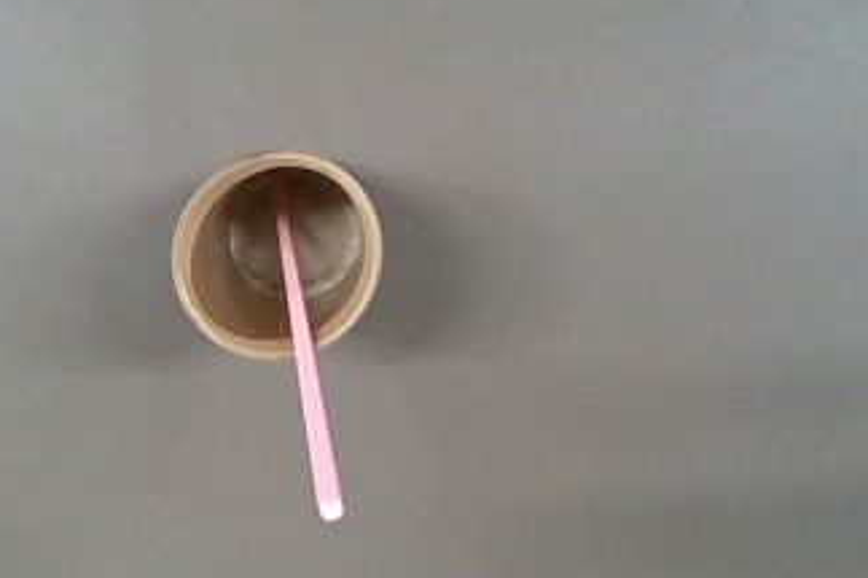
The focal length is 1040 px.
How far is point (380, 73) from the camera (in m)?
0.513
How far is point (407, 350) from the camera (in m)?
0.533
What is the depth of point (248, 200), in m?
0.509
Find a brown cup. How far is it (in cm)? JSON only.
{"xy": [232, 315], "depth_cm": 43.6}
